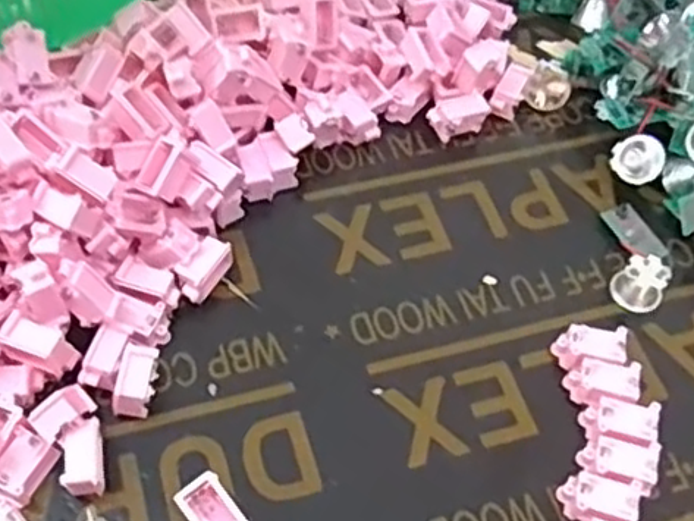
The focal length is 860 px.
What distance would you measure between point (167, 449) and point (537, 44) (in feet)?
1.03

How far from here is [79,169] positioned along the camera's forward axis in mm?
356

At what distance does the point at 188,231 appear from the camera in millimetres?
386

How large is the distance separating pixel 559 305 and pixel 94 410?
8.42 inches

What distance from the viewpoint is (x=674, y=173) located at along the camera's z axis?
17.46 inches

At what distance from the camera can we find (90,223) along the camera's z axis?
0.36 meters

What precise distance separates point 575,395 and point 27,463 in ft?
0.75

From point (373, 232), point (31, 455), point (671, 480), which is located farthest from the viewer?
point (373, 232)

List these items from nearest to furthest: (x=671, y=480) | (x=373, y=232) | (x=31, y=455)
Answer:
(x=31, y=455), (x=671, y=480), (x=373, y=232)

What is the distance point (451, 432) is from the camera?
365 millimetres

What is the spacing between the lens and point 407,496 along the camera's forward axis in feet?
1.14

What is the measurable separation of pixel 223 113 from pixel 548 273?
172 mm

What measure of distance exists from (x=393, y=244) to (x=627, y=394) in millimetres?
125

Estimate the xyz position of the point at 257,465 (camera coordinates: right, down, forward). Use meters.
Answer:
(-0.036, 0.084, 0.347)

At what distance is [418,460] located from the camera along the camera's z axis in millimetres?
357

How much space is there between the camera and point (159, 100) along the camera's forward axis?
0.40m

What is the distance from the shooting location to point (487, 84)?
1.512 feet

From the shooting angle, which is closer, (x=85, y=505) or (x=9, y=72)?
(x=85, y=505)

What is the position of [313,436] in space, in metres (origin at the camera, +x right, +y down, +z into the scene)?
(-0.014, 0.074, 0.360)

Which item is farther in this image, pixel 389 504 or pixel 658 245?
pixel 658 245

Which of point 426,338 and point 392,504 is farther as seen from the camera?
point 426,338

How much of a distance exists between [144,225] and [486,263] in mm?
162

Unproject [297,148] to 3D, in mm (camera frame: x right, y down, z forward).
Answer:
(-24, -54, 421)
